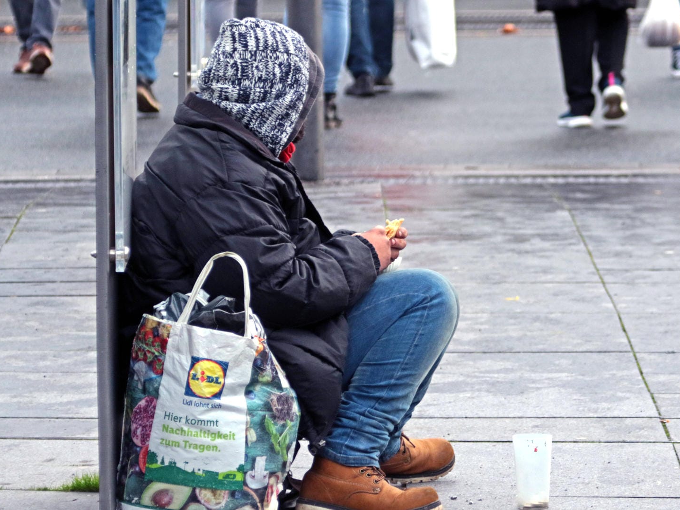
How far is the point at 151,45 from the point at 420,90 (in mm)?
4069

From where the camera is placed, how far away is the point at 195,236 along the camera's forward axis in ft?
16.8

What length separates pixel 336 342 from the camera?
17.9 feet

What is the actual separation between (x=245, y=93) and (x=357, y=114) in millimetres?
12153

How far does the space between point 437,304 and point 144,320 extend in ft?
3.00

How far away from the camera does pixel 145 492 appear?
5035 millimetres

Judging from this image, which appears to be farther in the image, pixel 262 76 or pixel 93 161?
pixel 93 161

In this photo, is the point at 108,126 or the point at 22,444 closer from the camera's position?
the point at 108,126

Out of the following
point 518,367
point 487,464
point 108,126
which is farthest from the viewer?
point 518,367

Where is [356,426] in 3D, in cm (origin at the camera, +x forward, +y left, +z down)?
(566, -4, 38)

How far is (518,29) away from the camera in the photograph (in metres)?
25.7

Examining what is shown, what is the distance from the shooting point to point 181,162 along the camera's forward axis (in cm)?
521

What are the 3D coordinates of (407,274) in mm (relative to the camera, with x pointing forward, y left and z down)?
(5780, -151, 44)

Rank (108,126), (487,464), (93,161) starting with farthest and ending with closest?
(93,161) → (487,464) → (108,126)

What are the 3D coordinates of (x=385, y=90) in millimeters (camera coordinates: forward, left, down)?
(19325, -345, -1237)

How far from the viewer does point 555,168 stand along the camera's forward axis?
14.1 metres

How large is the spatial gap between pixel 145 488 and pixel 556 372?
2950 millimetres

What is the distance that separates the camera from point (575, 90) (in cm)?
1604

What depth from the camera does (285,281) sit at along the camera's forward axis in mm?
5147

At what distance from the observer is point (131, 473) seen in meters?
5.06

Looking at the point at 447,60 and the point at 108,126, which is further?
the point at 447,60

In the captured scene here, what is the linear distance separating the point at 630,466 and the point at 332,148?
907cm

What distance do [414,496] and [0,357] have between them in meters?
2.65
